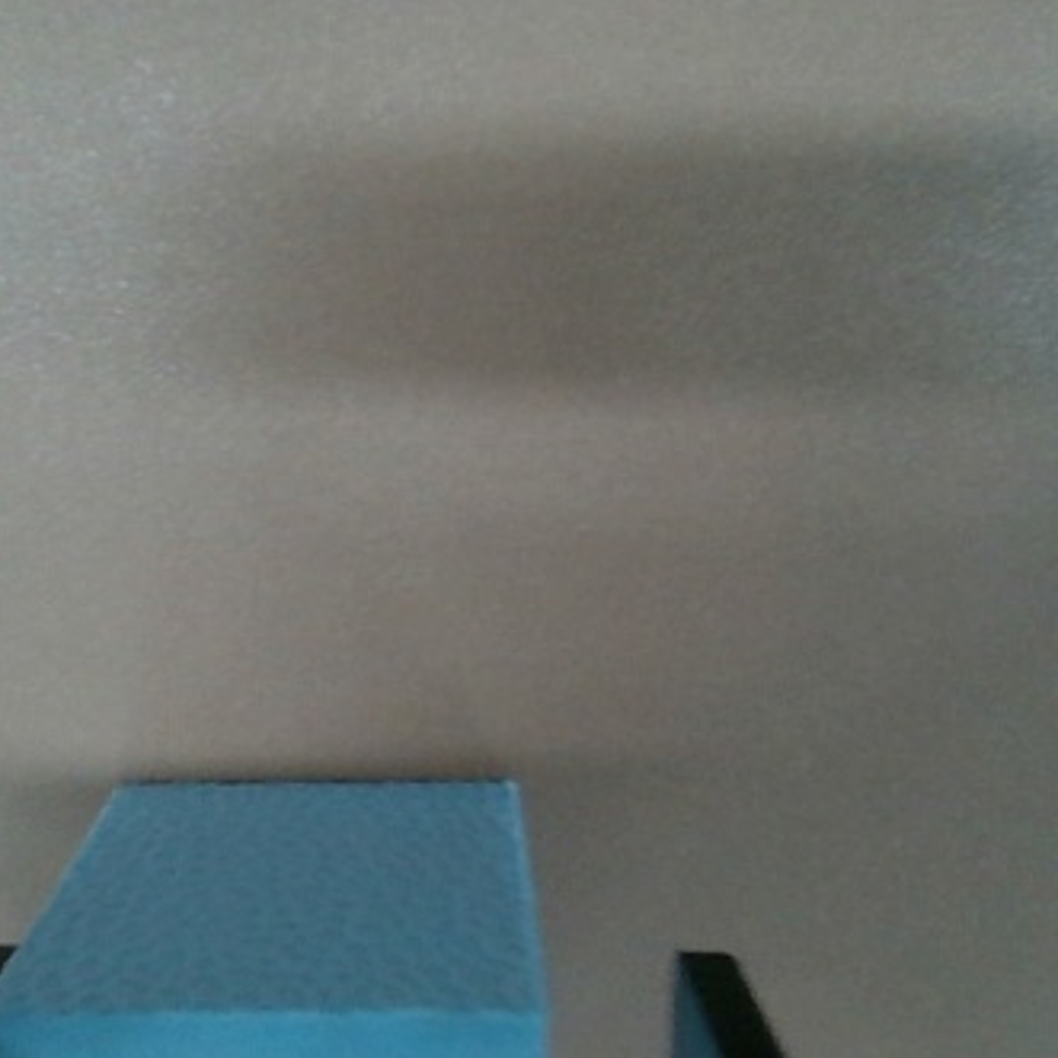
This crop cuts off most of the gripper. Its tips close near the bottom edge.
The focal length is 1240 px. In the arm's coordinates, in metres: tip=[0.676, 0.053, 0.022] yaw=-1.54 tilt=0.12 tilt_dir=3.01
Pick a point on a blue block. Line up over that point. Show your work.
Blue block: pixel (266, 1018)
Going straight down, the gripper lands at: (351, 1035)
Gap right in the image ≈ -0.005 m
Gap up in the image ≈ 0.022 m
Image right, in the arm's axes = (cos(yaw), sin(yaw)) = (cos(-1.54), sin(-1.54)) = (0.031, -1.000)
Image up, in the arm's axes = (-sin(yaw), cos(yaw)) = (1.000, 0.031)
Move = gap right × image right + gap up × image up = -0.005 × (0.031, -1.000) + 0.022 × (1.000, 0.031) = (0.022, 0.006) m
Goal = tip + move = (0.676, 0.053) + (0.022, 0.006) = (0.698, 0.059) m
Length of the move = √(0.022² + 0.006²) = 0.023 m
Lined up to begin with (within 0.02 m)? 0.023 ≥ 0.02, so no
